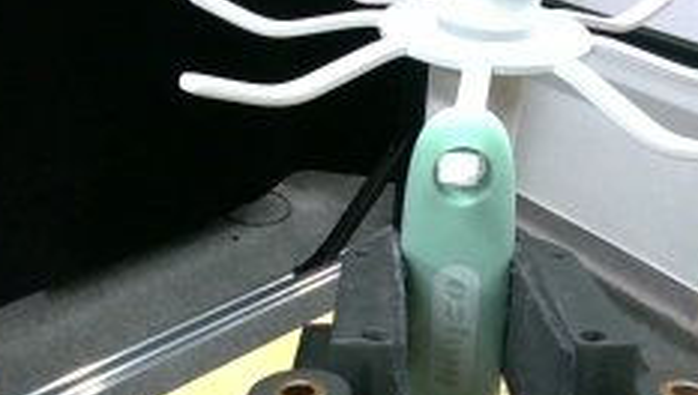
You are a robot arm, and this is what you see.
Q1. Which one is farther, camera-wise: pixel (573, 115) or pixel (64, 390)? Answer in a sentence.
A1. For pixel (573, 115) versus pixel (64, 390), the deeper object is pixel (573, 115).

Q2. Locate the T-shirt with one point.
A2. This photo doesn't show any T-shirt.

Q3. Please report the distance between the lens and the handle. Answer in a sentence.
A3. From the lens, the handle is about 0.09 m away.

